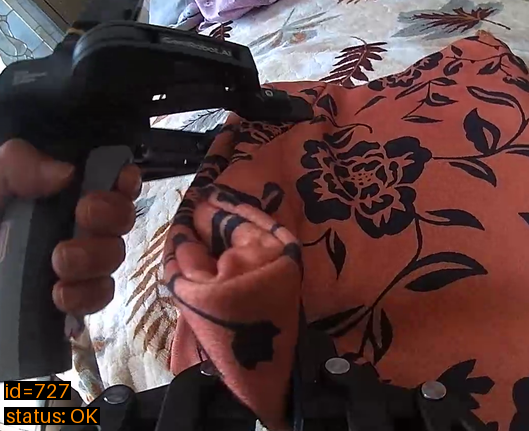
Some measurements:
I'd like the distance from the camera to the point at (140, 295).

Its depth is about 260mm.

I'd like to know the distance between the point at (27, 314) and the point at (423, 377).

Around 142mm.

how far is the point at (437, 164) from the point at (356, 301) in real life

The distance is about 74mm.

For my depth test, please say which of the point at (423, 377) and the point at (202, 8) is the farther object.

the point at (202, 8)

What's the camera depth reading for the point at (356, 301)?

About 108mm from the camera.

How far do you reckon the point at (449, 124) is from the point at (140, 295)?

Around 270mm, point to point.

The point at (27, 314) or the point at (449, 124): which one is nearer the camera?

The point at (27, 314) is closest.

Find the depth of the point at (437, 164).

Approximately 127mm.

